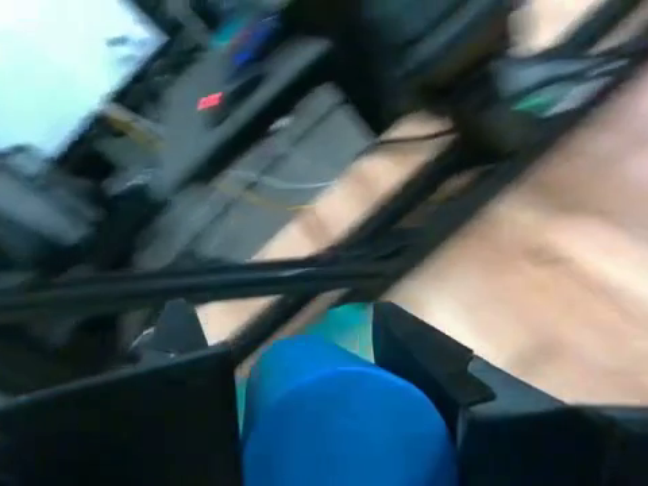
Comparing the spot at pixel (331, 191) with the spot at pixel (614, 276), the nearer to the camera is the spot at pixel (614, 276).
In camera coordinates, the spot at pixel (413, 153) has a depth of 0.45m.
Given the spot at pixel (24, 224) and the spot at pixel (18, 139), the farther one from the lens is the spot at pixel (18, 139).
Looking through the camera, the spot at pixel (158, 39) is about 2.47m away.
From where the picture was taken, the spot at pixel (130, 33) is about 2.40m away.
